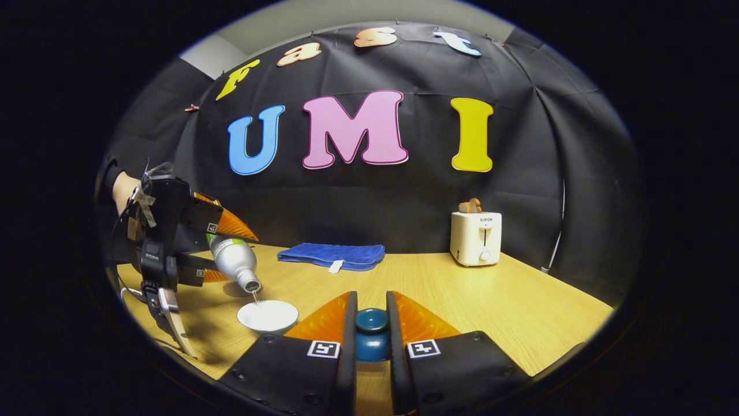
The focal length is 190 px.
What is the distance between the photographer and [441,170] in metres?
0.585

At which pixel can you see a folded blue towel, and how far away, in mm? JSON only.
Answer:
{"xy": [332, 255], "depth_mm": 600}

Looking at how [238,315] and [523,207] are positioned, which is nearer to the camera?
[238,315]

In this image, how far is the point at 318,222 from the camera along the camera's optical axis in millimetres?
689

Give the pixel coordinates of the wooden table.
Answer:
(519, 306)

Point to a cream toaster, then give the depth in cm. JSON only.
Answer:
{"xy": [476, 237], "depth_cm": 44.6}

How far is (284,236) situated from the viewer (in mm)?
726

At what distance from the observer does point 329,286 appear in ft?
1.293

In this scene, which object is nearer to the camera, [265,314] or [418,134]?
[265,314]

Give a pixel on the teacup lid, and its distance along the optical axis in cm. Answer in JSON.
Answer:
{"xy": [371, 335], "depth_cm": 9.3}

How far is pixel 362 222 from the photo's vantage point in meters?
0.672

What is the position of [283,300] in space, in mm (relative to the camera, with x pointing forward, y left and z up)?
(299, 172, -198)

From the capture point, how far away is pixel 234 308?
22.6cm

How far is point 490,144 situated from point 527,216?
1.124 ft

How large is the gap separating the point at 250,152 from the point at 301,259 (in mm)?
542

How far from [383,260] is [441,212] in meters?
0.283

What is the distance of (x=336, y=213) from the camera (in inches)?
26.50

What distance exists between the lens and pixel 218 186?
68.8 cm

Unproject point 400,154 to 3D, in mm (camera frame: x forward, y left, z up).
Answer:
(584, -102, 220)

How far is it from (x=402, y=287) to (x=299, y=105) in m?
0.774

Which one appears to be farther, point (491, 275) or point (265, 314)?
point (491, 275)
